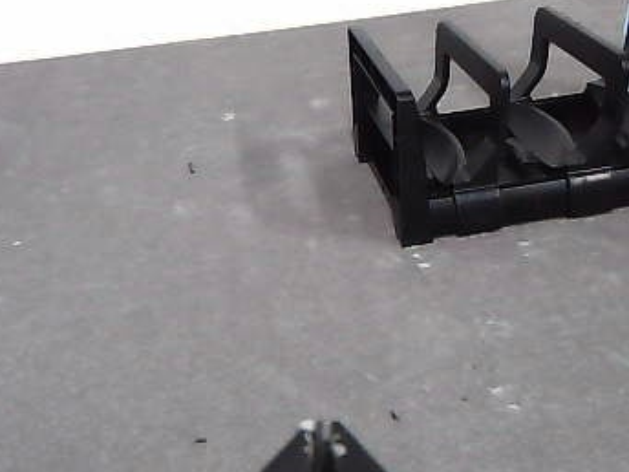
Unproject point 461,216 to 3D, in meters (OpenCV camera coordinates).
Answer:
(0.073, -0.009, 0.412)

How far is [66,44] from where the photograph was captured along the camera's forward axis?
2.465ft

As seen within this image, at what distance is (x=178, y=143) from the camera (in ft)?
1.822

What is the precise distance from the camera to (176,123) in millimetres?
588

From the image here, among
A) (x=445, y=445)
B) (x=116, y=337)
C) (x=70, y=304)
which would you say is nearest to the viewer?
(x=445, y=445)

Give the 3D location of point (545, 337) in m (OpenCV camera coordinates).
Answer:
(0.097, 0.042, 0.344)

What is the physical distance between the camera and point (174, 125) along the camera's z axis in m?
0.585

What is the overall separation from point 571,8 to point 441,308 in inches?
18.69

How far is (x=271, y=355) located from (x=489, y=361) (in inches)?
3.57

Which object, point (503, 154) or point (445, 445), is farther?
point (503, 154)

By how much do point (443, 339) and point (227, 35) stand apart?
0.494 meters

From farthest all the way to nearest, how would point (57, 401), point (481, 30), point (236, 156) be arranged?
point (481, 30)
point (236, 156)
point (57, 401)

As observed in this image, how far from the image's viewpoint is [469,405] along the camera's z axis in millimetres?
313

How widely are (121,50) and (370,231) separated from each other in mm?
409

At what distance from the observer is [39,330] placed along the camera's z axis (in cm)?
38.2

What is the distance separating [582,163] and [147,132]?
295 mm

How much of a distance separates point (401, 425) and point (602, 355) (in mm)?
90

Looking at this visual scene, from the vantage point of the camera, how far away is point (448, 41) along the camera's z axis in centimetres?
47.1

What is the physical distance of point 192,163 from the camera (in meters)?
0.527

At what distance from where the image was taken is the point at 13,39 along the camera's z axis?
0.741 metres

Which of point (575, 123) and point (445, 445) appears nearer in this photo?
point (445, 445)

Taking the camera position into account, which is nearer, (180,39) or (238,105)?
(238,105)

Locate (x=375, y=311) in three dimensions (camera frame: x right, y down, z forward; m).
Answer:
(0.028, 0.034, 0.371)
